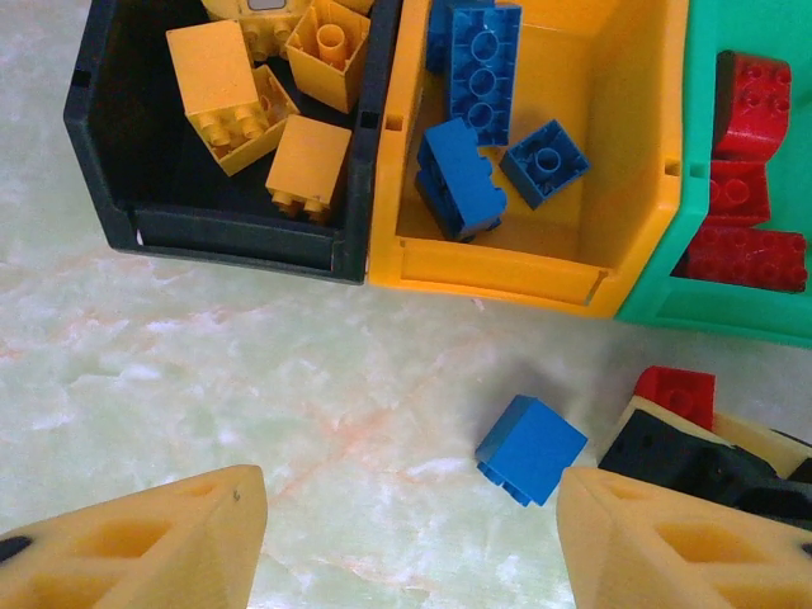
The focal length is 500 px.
Q: Q: lateral offset of the red lego @ x=683, y=392 from the end effector's fingertips. I need it in cm. Just the number. Use signs: + is left.
A: -13.4
Q: how far in front of the tool tip is the blue brick @ x=484, y=32, along the approach
I need it in cm. Just the number.
A: 19.1
Q: Give the horizontal offset in the image from the fingertips to the blue lego @ x=546, y=161. I need it in cm. Just the number. Count left as positive.
A: -6.9
Q: Please say if the blue brick @ x=484, y=32 is on the left or right of the tool.
A: right
Q: What is the distance between the camera and the blue lego @ x=546, y=161? I need it in cm. Just the number.
A: 26.1
Q: How far must the end effector move forward until its tips are level with the red lego @ x=683, y=392? I need it in cm. Just the number.
A: 12.7
